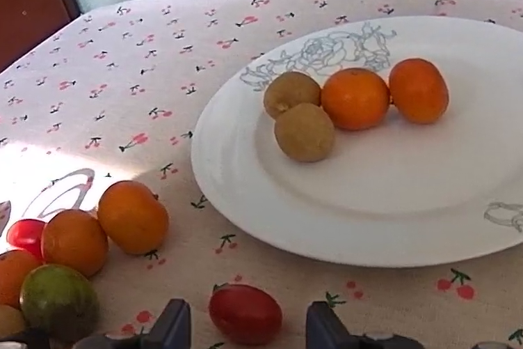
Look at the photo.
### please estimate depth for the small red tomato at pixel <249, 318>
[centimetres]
about 17.2 cm

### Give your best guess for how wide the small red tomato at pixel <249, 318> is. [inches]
about 1.0 in

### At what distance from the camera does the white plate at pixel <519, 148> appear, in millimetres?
about 208 mm

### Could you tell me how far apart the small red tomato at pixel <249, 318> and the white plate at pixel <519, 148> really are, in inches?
about 5.6 in

